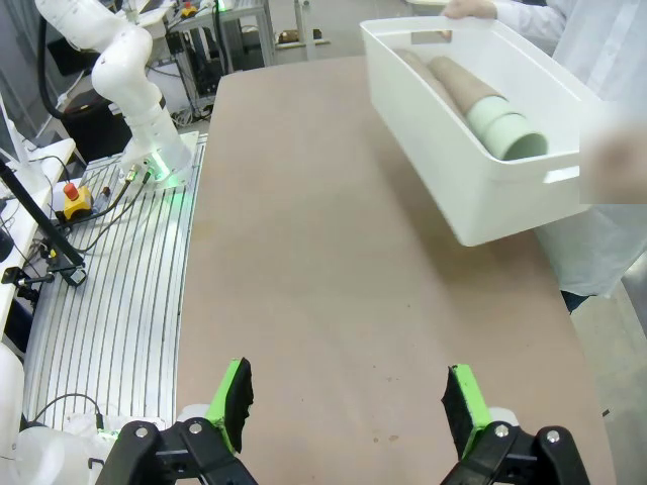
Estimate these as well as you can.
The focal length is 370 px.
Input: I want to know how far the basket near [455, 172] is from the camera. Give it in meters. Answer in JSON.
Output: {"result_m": 0.362}
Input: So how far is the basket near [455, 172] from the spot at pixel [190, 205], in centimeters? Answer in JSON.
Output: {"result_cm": 68.7}
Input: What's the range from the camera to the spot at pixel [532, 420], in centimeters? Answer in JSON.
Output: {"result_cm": 39.3}
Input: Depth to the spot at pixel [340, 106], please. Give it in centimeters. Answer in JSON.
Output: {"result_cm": 81.2}
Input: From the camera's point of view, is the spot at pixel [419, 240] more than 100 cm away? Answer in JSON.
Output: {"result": false}
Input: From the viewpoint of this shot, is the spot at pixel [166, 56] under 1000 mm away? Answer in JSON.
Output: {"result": false}
